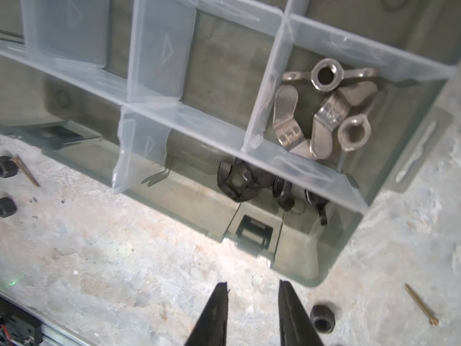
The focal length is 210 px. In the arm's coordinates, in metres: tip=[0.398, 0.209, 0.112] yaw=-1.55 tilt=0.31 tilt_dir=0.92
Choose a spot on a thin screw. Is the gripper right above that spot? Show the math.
Thin screw: pixel (16, 159)
Where the gripper would land: (276, 208)
Gap right in the image ≈ -0.306 m
Gap up in the image ≈ 0.029 m
Image right, in the arm's axes = (cos(yaw), sin(yaw)) = (cos(-1.55), sin(-1.55)) = (0.021, -1.000)
Image up, in the arm's axes = (-sin(yaw), cos(yaw)) = (1.000, 0.021)
Move = gap right × image right + gap up × image up = -0.306 × (0.021, -1.000) + 0.029 × (1.000, 0.021) = (0.023, 0.307) m
New position = tip + move = (0.398, 0.209) + (0.023, 0.307) = (0.421, 0.516) m
Length of the move = √(0.023² + 0.307²) = 0.308 m
Lined up (within 0.02 m)? 0.308 ≥ 0.02, so no
